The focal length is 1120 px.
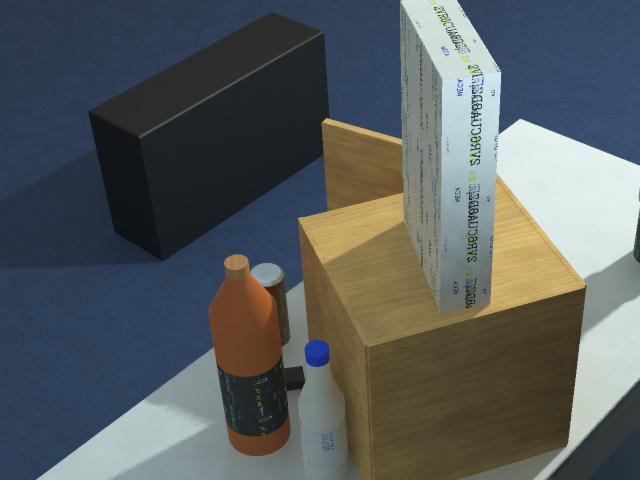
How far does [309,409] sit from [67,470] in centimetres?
37.6

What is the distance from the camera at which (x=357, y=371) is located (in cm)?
136.2

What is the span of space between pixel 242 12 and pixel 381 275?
111.44 inches

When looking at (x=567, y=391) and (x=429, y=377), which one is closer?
(x=429, y=377)

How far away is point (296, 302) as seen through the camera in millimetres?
1790

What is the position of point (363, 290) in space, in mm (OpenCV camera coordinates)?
(53, 62, 1368)

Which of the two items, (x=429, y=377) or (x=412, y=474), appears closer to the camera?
(x=429, y=377)

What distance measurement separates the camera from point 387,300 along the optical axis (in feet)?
4.434

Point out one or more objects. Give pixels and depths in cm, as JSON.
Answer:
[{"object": "box", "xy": [449, 149], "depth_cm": 118.6}]

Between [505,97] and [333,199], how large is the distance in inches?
73.96

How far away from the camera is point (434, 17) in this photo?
123.7 cm

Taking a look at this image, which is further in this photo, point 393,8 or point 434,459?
point 393,8

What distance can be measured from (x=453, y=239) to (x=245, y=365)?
0.341 meters

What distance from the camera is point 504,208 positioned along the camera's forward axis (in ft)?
4.854

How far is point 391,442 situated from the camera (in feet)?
4.608

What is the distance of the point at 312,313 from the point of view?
5.088ft

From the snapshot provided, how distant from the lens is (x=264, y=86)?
299.0 cm

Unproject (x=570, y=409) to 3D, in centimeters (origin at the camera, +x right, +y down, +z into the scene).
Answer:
(33.0, 22.3, 148.1)
